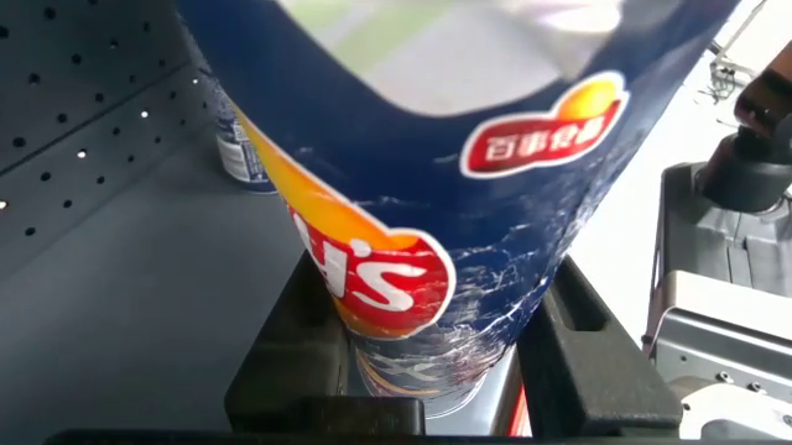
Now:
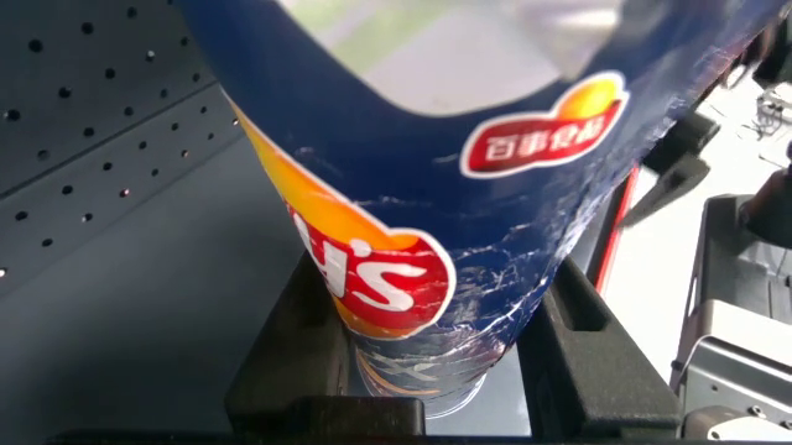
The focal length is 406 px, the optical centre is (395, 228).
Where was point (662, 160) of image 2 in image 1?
hidden
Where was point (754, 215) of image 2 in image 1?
[708, 182]
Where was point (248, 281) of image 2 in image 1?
[179, 312]
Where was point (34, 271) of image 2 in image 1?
out of view
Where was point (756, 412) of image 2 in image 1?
[724, 377]
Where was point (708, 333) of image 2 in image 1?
[673, 304]
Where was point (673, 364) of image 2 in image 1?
[643, 338]
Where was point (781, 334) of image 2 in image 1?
[741, 298]
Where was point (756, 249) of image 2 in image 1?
[713, 215]
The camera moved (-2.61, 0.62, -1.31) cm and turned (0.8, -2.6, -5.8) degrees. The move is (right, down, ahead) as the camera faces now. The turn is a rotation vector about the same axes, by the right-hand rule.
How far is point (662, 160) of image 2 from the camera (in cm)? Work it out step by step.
In image 1: hidden, so can't triangulate
Depth by eye: about 29.6 cm
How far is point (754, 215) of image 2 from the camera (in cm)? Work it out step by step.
In image 1: (708, 182)
Lens distortion: small
With the camera's turn undone = (708, 182) rotated by (-0.8, 2.6, 5.8) degrees = (741, 220)
Shift in x = 741 - 754 = -13 px
Pixels from centre = 741 - 395 = 346 px
Depth = (focal length * move right - pixels from centre * move ahead) / shift = (406 * (-2.61) - 346 * (-1.31)) / (-13) = (-1059.66 - (-453.26)) / (-13) = -606.4 / (-13) = 46.6 cm
